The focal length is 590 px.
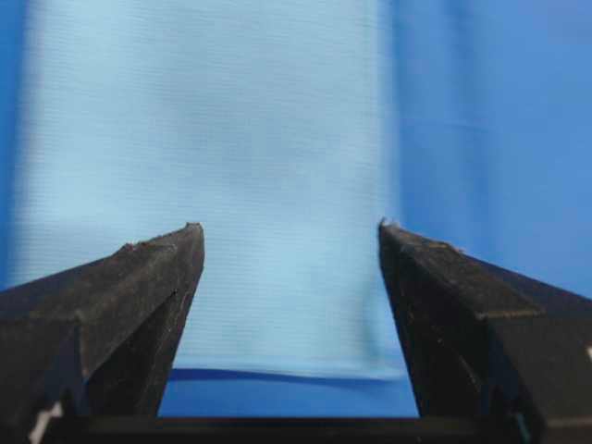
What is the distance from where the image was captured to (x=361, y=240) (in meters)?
0.23

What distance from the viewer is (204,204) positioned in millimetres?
229

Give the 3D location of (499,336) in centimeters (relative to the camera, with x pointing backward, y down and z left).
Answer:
(-9.0, 1.8, -3.3)

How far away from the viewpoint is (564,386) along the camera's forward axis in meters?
0.08

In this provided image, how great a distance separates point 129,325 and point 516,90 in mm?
201

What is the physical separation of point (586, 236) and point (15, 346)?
0.709 feet

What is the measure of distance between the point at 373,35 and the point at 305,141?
0.187 ft

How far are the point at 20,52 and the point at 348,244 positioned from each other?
0.493 ft

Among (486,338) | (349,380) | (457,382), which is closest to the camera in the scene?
(486,338)

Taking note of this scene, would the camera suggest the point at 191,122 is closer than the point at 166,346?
No

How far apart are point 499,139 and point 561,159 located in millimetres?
27

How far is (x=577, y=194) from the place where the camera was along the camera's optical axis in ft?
0.78

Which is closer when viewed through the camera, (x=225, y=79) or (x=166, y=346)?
(x=166, y=346)

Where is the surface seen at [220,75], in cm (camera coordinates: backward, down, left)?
(-24.5, -5.9, 2.7)

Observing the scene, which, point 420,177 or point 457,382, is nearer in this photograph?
point 457,382

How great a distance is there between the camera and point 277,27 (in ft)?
0.82

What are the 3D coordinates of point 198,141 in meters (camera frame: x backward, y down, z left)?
(-0.236, -0.031, 0.035)

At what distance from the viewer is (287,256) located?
0.23 metres

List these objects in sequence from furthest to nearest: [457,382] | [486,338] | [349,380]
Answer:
[349,380] > [457,382] > [486,338]

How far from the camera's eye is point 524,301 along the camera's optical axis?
3.95 inches

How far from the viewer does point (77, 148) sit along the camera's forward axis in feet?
0.76

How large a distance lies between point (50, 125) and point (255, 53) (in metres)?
0.09

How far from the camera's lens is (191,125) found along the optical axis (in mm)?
238
